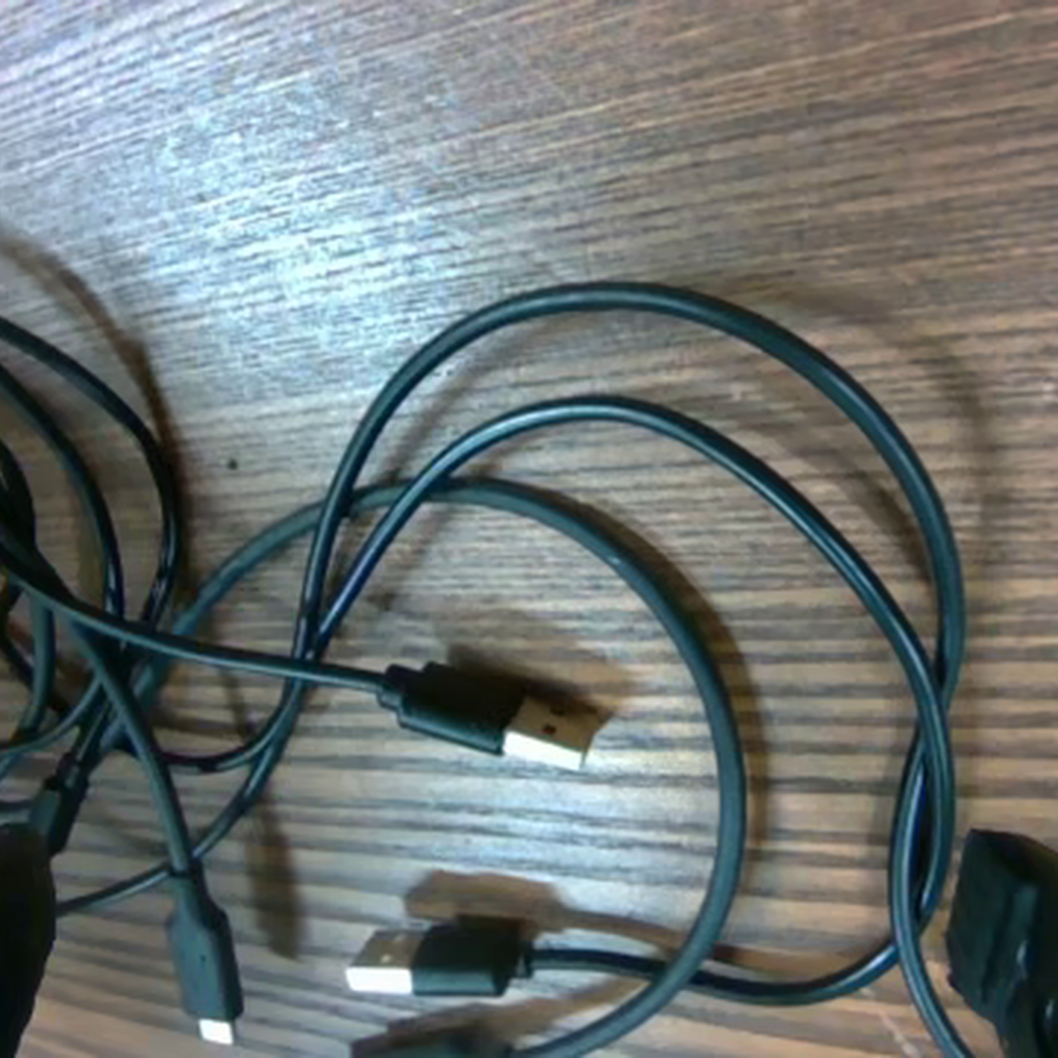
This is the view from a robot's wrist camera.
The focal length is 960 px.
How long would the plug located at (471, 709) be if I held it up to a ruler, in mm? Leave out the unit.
34

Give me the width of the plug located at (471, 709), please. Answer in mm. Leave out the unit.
12

